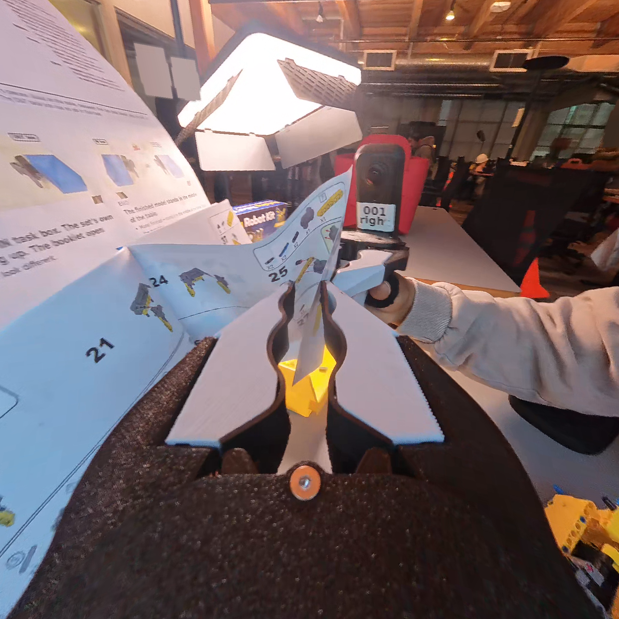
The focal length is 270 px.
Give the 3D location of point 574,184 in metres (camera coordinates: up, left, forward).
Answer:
(0.429, -0.918, 0.918)

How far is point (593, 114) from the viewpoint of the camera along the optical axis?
15.987ft

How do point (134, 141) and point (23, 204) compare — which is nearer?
point (23, 204)

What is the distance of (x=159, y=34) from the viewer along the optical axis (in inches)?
156.19

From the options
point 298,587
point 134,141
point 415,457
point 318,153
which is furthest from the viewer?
point 318,153

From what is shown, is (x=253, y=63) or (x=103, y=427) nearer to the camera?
(x=103, y=427)

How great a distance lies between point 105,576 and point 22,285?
0.169 metres

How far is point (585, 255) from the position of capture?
320.0 centimetres

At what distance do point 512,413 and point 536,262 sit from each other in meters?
2.448

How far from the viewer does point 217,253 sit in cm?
17.8

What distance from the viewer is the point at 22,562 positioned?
113mm

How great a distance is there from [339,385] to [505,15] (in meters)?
7.920

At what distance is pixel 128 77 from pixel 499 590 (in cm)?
542.5

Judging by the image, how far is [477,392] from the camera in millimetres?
464

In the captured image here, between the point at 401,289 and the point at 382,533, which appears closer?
the point at 382,533

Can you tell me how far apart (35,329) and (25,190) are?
9.1cm

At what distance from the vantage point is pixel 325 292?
0.126m

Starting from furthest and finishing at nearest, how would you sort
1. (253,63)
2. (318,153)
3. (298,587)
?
(318,153), (253,63), (298,587)

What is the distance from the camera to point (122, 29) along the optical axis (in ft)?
12.032

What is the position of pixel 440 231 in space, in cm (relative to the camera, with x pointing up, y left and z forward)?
(34.2, -57.8, 117.5)

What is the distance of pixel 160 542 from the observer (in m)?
0.044

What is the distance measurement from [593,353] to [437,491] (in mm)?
425

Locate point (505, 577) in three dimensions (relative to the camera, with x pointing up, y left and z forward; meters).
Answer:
(-0.041, -0.030, 0.040)
